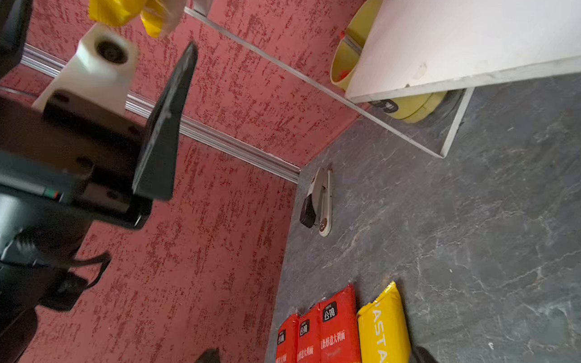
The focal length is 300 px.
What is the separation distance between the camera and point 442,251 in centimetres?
34.9

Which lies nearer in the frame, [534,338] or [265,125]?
[534,338]

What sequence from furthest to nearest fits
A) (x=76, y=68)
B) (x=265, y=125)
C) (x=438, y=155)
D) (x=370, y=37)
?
(x=265, y=125) → (x=438, y=155) → (x=370, y=37) → (x=76, y=68)

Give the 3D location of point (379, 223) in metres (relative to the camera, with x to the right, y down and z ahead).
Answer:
(0.143, 0.063, 0.475)

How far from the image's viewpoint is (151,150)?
166 millimetres

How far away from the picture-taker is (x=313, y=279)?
1.985 ft

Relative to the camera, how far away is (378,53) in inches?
12.10

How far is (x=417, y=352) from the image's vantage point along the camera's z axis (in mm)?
89

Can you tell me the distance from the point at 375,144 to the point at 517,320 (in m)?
0.369

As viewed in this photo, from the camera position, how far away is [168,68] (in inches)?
27.89

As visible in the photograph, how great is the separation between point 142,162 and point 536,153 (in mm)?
343

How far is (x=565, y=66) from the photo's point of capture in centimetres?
13.5

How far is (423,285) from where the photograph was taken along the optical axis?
35.5 centimetres

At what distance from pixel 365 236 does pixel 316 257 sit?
0.159 meters

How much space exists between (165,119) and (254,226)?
707 mm

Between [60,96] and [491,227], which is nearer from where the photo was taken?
[60,96]

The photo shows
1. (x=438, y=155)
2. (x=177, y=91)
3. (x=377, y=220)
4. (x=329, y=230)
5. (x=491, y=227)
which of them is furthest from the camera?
(x=329, y=230)

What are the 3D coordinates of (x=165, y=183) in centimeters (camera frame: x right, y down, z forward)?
(-6.9, 0.1, 17.4)

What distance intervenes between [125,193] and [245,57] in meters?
0.513

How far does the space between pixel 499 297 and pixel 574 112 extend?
6.91 inches

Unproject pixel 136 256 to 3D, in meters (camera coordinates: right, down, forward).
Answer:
(-0.346, 0.160, 0.707)

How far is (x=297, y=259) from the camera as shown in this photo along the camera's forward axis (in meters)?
0.703

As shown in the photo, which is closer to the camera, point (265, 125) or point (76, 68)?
point (76, 68)
